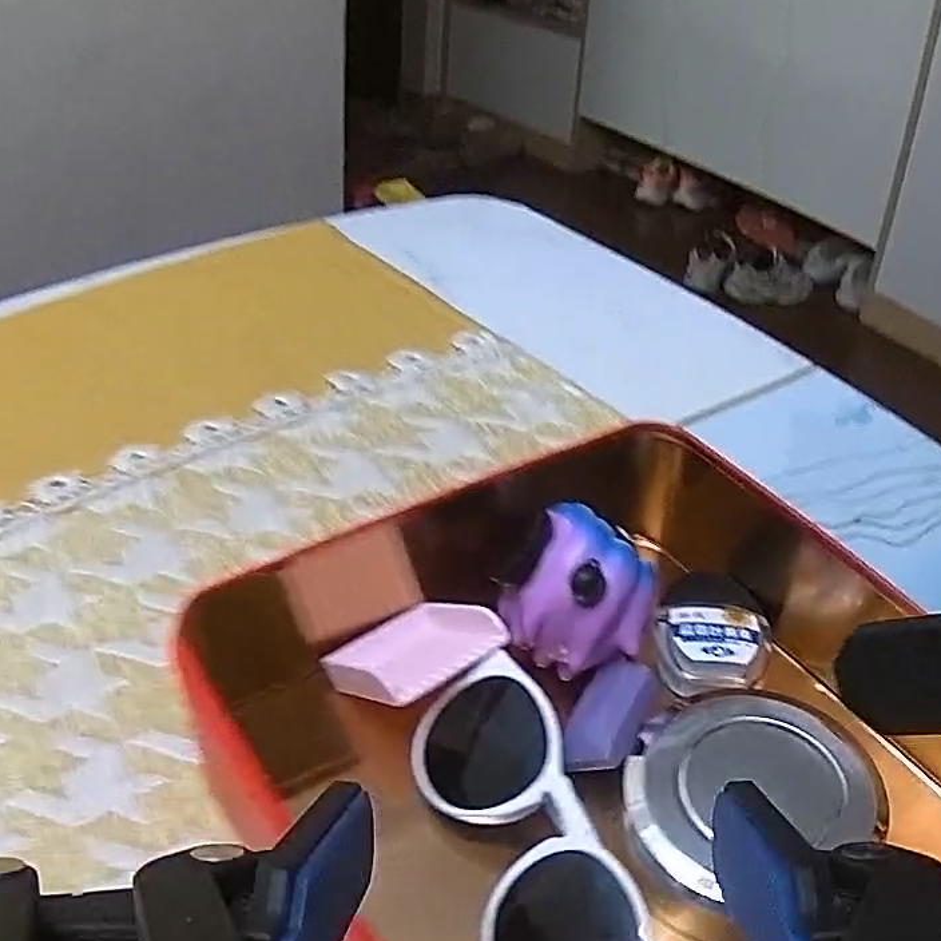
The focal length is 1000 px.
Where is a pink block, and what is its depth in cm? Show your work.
Pixel: (415, 651)
Edge pixels: (345, 695), (493, 611)
Apparent size = sqrt((493 - 345)^2 + (695 - 611)^2) = 170 px
Physical size: about 5.1 cm
Distance from the camera = focal length * physical size / apparent size = 1000 * 5.1 / 170 = 30.0 cm
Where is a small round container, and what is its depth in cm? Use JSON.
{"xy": [709, 644], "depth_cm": 31.6}
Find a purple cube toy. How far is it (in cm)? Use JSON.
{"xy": [582, 598], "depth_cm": 28.7}
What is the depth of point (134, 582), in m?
0.347
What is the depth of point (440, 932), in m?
0.257
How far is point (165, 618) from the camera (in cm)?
33.6
